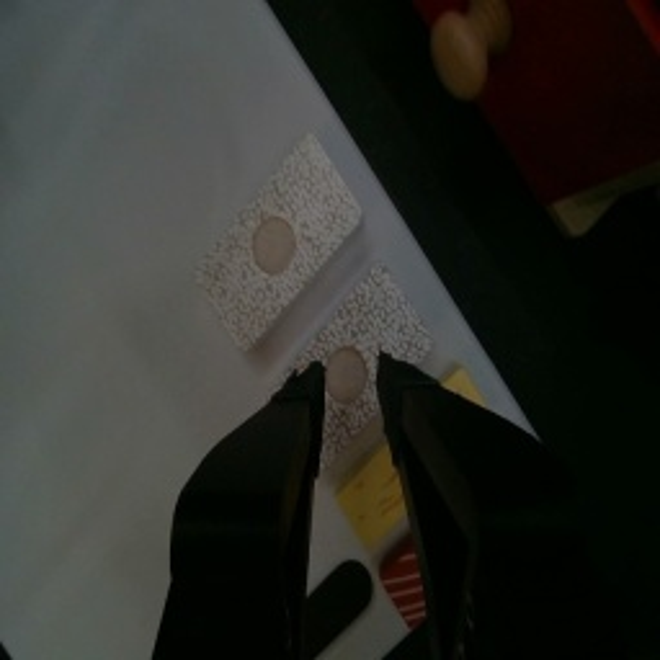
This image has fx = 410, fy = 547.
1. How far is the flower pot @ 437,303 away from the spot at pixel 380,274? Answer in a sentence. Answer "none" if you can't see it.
none
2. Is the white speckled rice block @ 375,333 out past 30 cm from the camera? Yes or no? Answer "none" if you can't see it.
No
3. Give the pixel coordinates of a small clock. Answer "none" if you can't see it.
none
